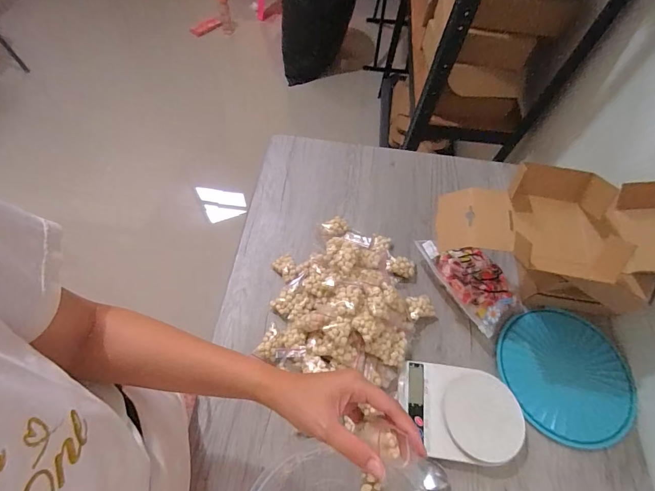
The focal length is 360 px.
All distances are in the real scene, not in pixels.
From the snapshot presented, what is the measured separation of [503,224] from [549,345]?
9.70 inches

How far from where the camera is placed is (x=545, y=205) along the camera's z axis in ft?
1.840

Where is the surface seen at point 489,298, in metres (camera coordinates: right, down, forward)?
(0.273, 0.088, 0.626)

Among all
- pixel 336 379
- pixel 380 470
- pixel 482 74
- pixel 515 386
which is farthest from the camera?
pixel 482 74

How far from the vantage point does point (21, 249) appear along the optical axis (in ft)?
0.870

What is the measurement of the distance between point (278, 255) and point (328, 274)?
116 mm

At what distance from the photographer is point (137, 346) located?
1.143 ft

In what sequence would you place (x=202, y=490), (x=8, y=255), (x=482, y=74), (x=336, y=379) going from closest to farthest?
(x=8, y=255) → (x=336, y=379) → (x=202, y=490) → (x=482, y=74)

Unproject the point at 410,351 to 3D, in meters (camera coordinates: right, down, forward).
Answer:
(0.140, 0.178, 0.628)

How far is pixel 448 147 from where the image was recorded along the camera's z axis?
1077 millimetres

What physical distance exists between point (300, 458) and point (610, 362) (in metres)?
0.518

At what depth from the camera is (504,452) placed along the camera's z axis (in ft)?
1.766

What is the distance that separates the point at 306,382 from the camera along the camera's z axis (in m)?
0.350

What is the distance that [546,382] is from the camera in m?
0.593

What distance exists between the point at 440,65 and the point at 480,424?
0.771 metres

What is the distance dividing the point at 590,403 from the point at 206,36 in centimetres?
278.0

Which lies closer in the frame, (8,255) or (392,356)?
(8,255)

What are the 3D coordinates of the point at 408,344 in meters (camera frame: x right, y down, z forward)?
(0.134, 0.164, 0.617)

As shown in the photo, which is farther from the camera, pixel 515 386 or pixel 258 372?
pixel 515 386

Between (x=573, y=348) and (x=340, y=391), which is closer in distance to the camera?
(x=340, y=391)

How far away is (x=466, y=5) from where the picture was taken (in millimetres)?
721

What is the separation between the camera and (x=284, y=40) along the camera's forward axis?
84.32 inches

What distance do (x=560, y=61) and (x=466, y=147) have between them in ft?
0.977
